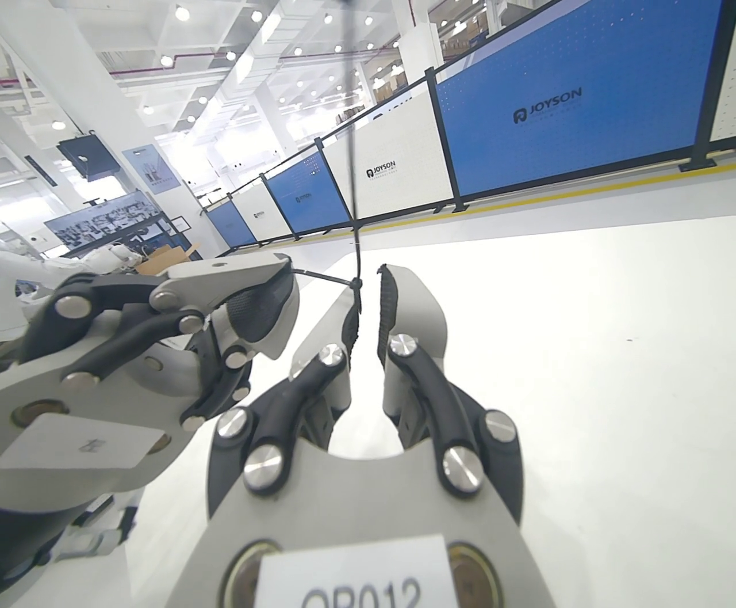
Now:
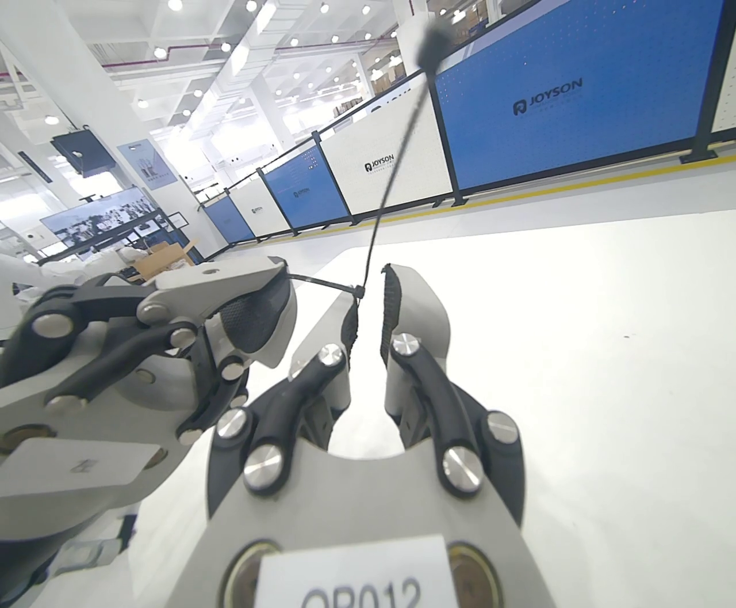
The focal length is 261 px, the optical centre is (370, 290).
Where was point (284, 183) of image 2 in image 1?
[286, 189]
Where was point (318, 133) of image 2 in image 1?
[321, 140]
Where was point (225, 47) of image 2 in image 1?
[230, 56]
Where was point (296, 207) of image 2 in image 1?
[298, 212]
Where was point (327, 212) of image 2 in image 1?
[328, 217]
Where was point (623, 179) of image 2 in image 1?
[623, 186]
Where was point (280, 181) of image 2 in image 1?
[283, 186]
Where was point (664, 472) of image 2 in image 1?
[669, 476]
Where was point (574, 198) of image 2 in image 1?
[574, 205]
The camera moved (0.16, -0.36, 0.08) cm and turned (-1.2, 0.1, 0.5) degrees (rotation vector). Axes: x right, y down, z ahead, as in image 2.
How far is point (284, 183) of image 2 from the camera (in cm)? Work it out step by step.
Same point in image 1: (286, 189)
Lens distortion: small
Corrected for the turn = (286, 189) rotated by (1.2, -0.1, -0.5) degrees = (284, 183)
Disparity in x = 284 − 284 = 0 px, too small to triangulate
Depth by eye ≈ 336.3 cm
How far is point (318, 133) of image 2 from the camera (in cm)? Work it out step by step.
Same point in image 1: (321, 140)
Lens distortion: small
Corrected for the turn = (321, 140) rotated by (1.2, -0.1, -0.5) degrees = (319, 133)
Disparity in x = 319 − 318 = 1 px, too small to triangulate
Depth by eye ≈ 269.4 cm
